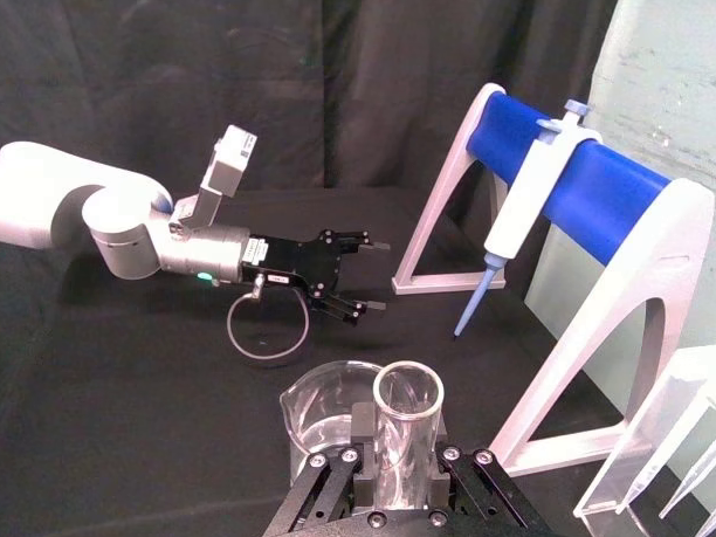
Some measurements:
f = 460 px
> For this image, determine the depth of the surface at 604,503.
I'd estimate 37.5 cm.
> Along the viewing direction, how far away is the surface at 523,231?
Around 39.8 cm.
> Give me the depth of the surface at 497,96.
49.6 cm, roughly.
